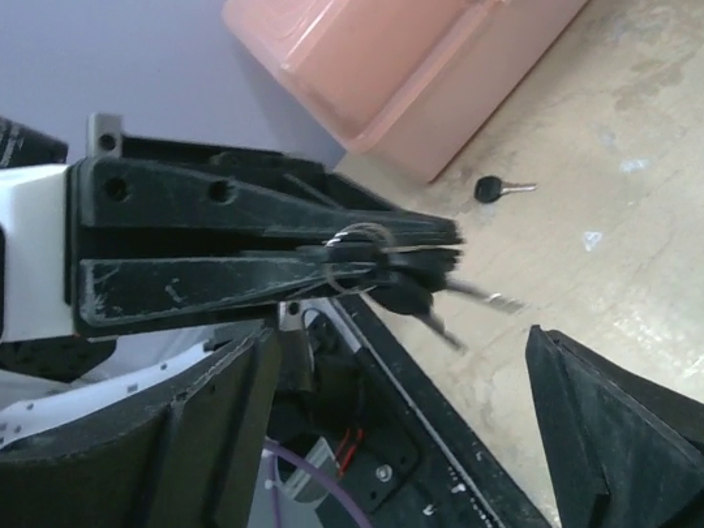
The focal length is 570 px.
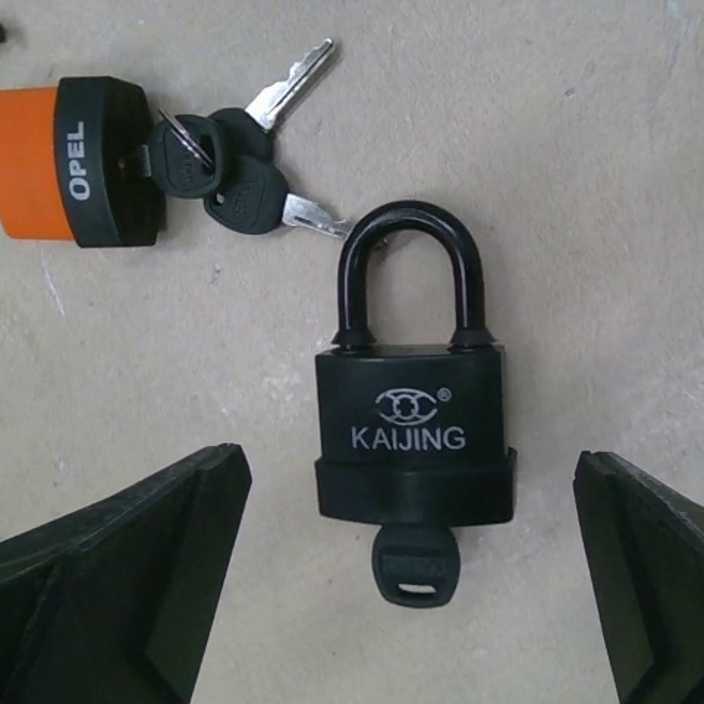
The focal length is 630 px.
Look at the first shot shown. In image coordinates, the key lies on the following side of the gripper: right.
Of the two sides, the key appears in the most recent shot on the left.
